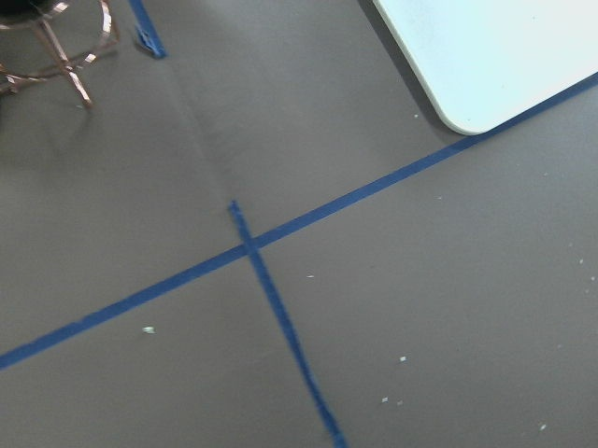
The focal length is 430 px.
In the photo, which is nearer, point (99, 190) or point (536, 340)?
point (99, 190)

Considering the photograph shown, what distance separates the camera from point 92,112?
1.121 ft

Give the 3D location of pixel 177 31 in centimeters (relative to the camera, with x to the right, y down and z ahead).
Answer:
(-10.3, -16.5, 36.7)

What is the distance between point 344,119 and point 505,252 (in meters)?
0.188

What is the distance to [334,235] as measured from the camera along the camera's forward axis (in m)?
0.364

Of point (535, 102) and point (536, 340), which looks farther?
point (535, 102)

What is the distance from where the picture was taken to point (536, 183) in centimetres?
41.2

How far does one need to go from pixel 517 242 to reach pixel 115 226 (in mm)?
345

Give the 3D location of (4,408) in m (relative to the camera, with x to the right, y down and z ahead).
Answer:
(-0.202, 0.124, 0.295)

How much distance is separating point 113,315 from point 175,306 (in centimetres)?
4.4

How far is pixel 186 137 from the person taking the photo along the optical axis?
35.3 cm

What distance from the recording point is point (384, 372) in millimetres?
352

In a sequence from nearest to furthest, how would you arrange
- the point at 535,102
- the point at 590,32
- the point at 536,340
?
the point at 536,340 < the point at 535,102 < the point at 590,32

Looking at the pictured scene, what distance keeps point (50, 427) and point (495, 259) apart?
14.78 inches

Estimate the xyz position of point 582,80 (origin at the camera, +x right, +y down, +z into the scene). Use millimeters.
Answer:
(291, -150, 444)

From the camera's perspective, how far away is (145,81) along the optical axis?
1.163 ft

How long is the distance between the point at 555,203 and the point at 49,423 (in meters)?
0.460

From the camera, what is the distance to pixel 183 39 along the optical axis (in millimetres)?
367

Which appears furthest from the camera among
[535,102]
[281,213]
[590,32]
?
[590,32]

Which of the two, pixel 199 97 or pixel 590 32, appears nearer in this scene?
pixel 199 97

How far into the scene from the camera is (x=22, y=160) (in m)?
0.325

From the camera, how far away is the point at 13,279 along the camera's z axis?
31.0 cm
